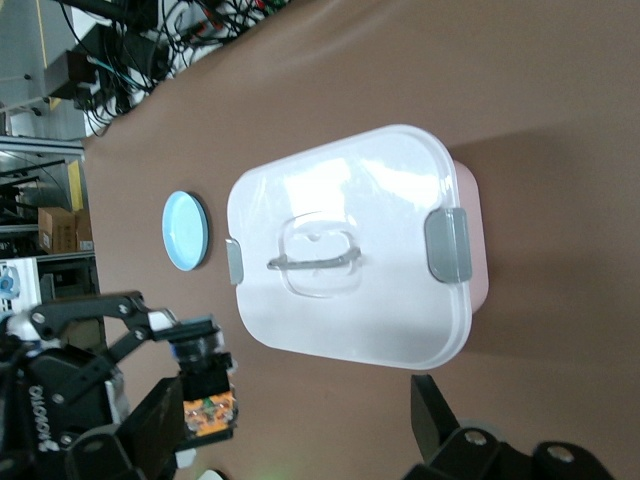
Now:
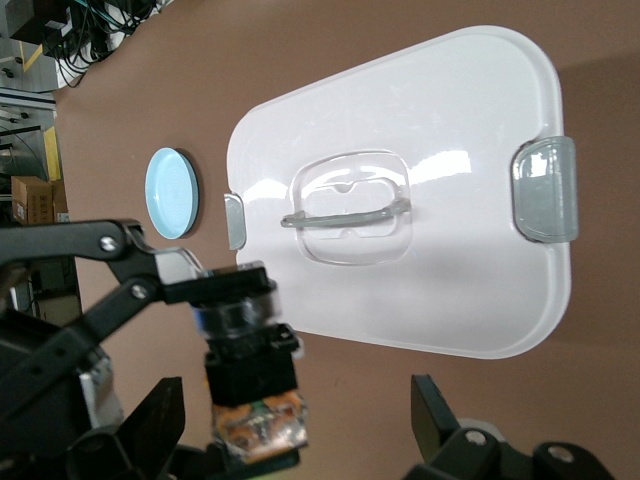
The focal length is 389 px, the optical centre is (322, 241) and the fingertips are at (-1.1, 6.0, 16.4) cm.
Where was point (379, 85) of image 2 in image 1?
[335, 163]
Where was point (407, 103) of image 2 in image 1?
[355, 178]
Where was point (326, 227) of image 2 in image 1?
[302, 268]
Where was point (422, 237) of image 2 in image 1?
[369, 277]
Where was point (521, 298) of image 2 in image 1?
[436, 323]
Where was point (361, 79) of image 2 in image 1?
[323, 157]
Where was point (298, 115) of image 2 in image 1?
[280, 181]
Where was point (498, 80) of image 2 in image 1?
[412, 165]
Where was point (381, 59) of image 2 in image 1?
[336, 143]
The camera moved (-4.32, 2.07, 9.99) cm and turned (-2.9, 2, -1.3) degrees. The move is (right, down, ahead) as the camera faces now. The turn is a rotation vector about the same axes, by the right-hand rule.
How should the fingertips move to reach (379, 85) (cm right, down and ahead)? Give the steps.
Match in image 1: (335, 163)
Lens distortion: small
Without the rotation = (335, 163) rotated by (2.9, -2, 1.3) degrees = (323, 143)
Disparity in y = 143 - 85 = 58 px
Pixels from centre = 143 - 241 = -98 px
Depth = (focal length * move down - pixels from centre * move ahead) / disparity = (389 * 2.07 - (-98) * 9.99) / 58 = (805.23 - (-979.02)) / 58 = 1784.25 / 58 = 30.8 cm
Right of the camera = (x - centre x) * depth / focal length = (379 - 322) * 30.8 / 389 = 4.5 cm
Down from the camera = (y - centre y) * depth / focal length = (85 - 241) * 30.8 / 389 = -12.4 cm
From the fingertips = (right, down, depth) - fingertips = (4.5, -12.4, 30.8) - (-1.1, 6.0, 16.4) = (5.6, -18.4, 14.4) cm
Between the fingers? no
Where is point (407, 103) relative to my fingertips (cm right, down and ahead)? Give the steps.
Match in image 1: (355, 178)
Lens distortion: small
Without the rotation = (355, 178) rotated by (2.9, -2, 1.3) degrees = (343, 158)
Disparity in x = 343 - 407 = -64 px
Pixels from centre = 343 - 322 = 21 px
Depth = (focal length * move right - pixels from centre * move ahead) / disparity = (389 * (-4.32) - 21 * 9.99) / (-64) = (-1680.48 - 209.79) / (-64) = -1890.27 / (-64) = 29.5 cm
Right of the camera = (x - centre x) * depth / focal length = (407 - 322) * 29.5 / 389 = 6.4 cm
Down from the camera = (y - centre y) * depth / focal length = (103 - 241) * 29.5 / 389 = -10.5 cm
From the fingertips = (right, down, depth) - fingertips = (6.4, -10.5, 29.5) - (-1.1, 6.0, 16.4) = (7.5, -16.5, 13.1) cm
Between the fingers? no
